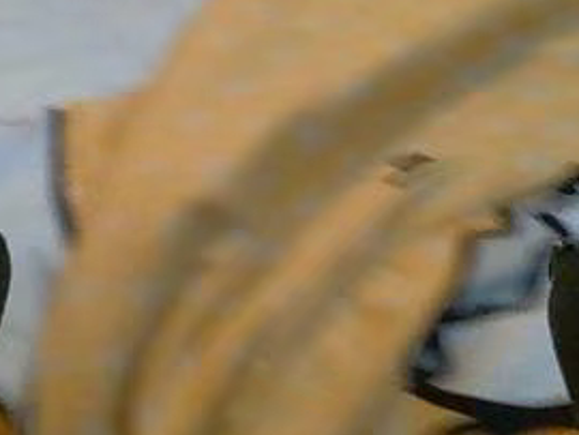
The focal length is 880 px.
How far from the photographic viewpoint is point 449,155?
335 mm

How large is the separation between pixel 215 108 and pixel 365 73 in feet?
0.20

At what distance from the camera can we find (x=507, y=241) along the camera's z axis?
0.30 metres

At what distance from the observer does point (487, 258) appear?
0.30 meters

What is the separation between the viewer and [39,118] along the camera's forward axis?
0.40 m

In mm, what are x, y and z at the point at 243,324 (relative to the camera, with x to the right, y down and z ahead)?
(-16, 37, 307)

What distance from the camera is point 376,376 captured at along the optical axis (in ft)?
0.96

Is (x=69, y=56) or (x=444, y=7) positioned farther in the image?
(x=69, y=56)

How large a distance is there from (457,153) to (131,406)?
0.15m

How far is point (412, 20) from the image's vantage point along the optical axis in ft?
1.20

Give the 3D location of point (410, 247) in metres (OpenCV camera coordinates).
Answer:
(0.042, 0.011, 0.312)

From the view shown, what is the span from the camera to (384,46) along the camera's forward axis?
13.97 inches

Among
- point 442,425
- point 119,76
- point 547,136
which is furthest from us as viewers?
point 119,76

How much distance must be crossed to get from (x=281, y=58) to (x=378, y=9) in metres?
0.05

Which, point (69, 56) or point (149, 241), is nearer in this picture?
point (149, 241)

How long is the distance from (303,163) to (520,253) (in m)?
0.08

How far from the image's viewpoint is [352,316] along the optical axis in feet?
1.00

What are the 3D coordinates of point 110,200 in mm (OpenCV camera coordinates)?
(-68, -6, 329)

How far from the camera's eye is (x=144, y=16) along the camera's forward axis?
0.52 m

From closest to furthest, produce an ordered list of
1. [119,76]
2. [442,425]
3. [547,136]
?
[442,425], [547,136], [119,76]

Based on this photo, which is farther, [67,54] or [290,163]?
[67,54]

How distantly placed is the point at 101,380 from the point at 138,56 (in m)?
0.23

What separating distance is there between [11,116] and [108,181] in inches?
5.04
